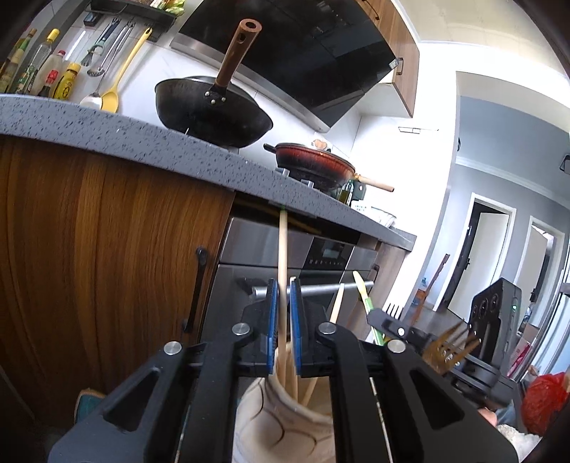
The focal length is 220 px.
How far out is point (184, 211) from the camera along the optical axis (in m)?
0.268

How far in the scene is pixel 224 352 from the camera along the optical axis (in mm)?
70

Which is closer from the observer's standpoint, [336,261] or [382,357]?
[382,357]

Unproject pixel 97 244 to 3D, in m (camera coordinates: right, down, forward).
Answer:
(-0.227, 0.013, 0.198)

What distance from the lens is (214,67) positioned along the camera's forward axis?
663 millimetres

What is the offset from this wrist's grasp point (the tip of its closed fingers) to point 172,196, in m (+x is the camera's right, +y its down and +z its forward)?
(-0.139, -0.081, 0.120)

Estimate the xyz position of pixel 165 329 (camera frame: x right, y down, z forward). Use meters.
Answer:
(-0.190, 0.156, 0.295)

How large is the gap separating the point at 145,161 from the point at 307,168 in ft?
1.945

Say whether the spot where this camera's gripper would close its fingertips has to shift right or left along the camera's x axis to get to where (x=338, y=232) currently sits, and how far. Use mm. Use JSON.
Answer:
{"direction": "right", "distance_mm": 168}

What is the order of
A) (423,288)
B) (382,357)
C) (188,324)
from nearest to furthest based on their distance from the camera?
(382,357)
(188,324)
(423,288)

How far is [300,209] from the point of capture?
0.366 m

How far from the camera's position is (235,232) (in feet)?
1.088

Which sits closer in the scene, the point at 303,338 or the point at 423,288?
the point at 303,338

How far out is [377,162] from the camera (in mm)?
1210

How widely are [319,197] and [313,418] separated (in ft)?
1.126

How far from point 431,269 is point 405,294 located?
8.466 feet

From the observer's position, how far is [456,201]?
272.8 centimetres

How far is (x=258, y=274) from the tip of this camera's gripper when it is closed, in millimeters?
268

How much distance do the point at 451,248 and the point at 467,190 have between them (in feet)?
3.418

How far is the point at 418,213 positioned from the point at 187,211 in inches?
44.33

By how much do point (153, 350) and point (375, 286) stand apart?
0.828 metres

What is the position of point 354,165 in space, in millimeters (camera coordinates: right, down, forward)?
(471, -445, 1329)

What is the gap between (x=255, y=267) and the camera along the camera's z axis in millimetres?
382

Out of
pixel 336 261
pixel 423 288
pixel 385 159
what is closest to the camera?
pixel 336 261

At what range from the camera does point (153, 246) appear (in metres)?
0.253

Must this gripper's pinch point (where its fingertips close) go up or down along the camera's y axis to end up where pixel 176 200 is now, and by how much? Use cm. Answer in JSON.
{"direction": "up", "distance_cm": 7.7}

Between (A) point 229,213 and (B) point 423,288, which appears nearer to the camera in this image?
(A) point 229,213
